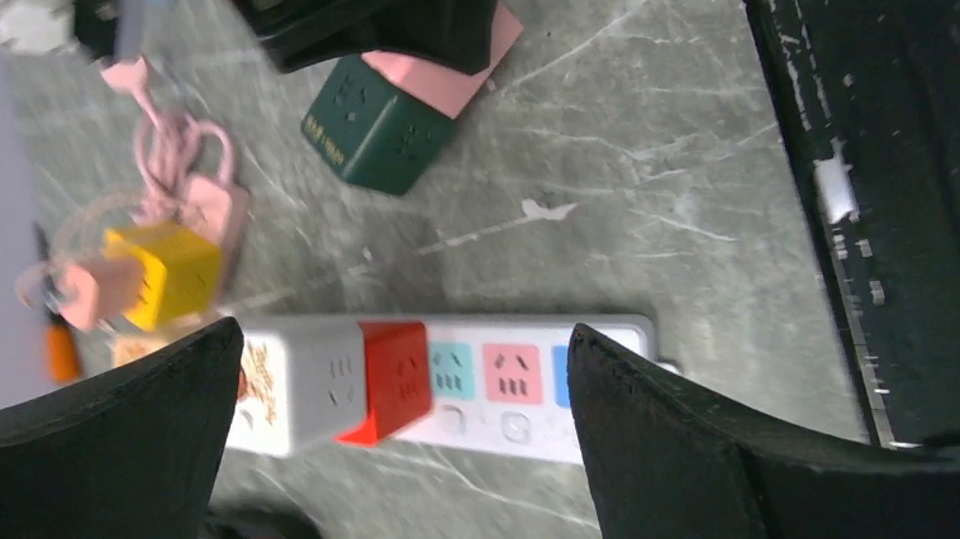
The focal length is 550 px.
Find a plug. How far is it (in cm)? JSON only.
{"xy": [378, 133], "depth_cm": 28.0}
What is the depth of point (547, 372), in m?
0.30
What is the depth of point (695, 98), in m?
0.28
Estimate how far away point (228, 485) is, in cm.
50.0
